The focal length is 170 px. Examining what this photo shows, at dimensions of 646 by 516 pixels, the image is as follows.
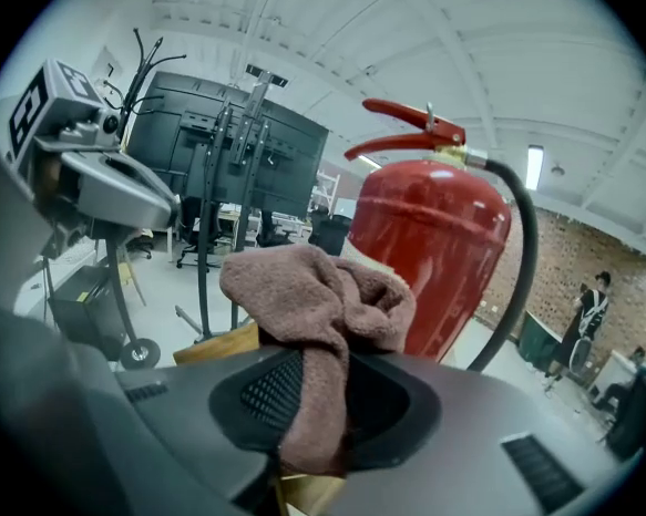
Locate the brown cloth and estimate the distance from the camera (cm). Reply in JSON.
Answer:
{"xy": [313, 299], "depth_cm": 9.1}

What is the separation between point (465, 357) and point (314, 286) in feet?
8.191

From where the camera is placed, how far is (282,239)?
2.607 metres

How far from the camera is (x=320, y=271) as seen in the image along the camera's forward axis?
0.324 feet

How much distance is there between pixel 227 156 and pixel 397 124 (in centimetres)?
289.6

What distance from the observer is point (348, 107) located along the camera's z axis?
7.329ft

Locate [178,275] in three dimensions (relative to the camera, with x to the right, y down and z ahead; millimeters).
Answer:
(-1722, 214, 1652)

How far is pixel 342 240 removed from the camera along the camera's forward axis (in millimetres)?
1973

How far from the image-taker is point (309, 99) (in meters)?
2.205

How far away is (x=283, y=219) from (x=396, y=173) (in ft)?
10.006

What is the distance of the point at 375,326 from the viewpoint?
8.1 centimetres

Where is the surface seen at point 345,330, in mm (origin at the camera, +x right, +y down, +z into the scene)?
(12, 39, 85)

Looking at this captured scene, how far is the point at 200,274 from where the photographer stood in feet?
2.762

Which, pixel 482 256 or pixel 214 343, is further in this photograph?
pixel 214 343

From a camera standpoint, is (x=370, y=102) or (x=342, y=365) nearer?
(x=342, y=365)

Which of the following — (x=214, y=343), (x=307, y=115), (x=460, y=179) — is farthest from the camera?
(x=307, y=115)

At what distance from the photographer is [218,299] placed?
1.548 metres

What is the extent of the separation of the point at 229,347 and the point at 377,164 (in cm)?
425.6
